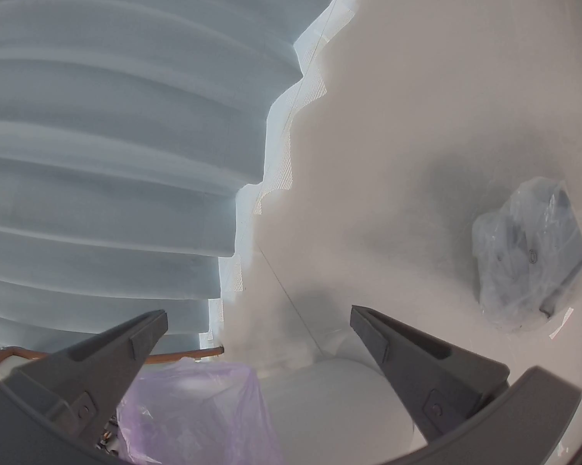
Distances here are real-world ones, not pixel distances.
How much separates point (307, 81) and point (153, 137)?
300mm

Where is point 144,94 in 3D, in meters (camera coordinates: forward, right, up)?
(0.235, -0.246, 0.237)

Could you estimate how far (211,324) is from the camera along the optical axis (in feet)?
2.182

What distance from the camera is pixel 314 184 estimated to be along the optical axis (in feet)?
1.021

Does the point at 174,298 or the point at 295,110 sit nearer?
the point at 295,110

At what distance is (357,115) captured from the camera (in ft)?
0.803

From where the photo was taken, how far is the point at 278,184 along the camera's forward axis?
1.267 feet

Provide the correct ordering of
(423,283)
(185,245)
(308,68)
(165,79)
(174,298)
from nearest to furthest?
(423,283) → (165,79) → (308,68) → (185,245) → (174,298)

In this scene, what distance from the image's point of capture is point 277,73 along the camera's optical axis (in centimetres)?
31.9

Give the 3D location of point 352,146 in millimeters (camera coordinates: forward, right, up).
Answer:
(254, 86, 115)

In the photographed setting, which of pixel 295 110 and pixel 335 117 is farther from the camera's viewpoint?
pixel 295 110

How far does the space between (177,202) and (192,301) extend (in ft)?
1.257

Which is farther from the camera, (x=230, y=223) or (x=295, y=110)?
(x=230, y=223)

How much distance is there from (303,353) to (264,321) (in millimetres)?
125

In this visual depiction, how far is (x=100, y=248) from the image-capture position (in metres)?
0.352

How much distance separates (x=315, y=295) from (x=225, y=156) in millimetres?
283

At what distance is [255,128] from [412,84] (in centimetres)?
29.9

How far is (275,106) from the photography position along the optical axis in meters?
0.390

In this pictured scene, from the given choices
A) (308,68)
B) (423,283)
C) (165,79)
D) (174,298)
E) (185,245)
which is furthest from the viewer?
(174,298)

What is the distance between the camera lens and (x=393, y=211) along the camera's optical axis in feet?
0.692

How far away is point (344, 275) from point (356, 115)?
21.8 centimetres

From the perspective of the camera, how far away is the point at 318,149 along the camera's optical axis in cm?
30.5

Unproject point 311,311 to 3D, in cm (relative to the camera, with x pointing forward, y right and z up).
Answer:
(30.1, 3.3, -12.1)
